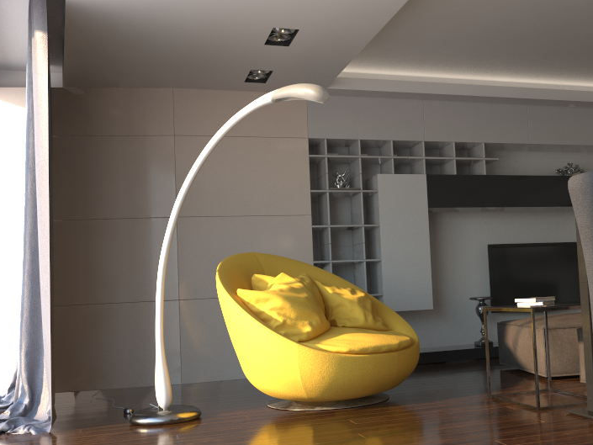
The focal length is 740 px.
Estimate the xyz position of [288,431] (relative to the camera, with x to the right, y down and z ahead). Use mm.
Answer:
(-39, 1070, 3813)

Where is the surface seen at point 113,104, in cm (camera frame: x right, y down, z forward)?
(-151, -98, 649)

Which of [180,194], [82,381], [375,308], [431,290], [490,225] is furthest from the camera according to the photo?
[490,225]

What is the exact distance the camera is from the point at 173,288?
6.37m

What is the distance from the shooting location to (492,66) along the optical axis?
6633 millimetres

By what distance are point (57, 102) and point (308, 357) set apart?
3.54m

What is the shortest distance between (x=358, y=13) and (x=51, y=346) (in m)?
2.79

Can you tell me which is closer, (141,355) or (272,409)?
(272,409)

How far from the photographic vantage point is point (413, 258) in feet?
22.4

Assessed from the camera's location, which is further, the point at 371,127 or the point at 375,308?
the point at 371,127

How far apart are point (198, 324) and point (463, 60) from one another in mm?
3241

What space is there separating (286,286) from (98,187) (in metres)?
2.45

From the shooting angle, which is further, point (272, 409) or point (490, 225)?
point (490, 225)

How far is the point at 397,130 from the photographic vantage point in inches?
273

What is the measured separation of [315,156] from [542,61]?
2.24 metres

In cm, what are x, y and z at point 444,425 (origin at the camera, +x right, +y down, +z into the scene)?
(74, 103, 366)

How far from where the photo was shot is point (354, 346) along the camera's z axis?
14.1 ft

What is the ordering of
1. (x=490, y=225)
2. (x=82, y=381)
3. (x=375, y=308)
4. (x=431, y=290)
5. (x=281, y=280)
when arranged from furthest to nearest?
(x=490, y=225)
(x=431, y=290)
(x=82, y=381)
(x=375, y=308)
(x=281, y=280)

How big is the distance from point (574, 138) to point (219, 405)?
464 centimetres

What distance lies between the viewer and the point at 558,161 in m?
7.71

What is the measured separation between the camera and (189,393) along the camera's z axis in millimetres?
5659

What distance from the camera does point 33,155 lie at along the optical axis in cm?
479

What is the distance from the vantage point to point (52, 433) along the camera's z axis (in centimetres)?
426
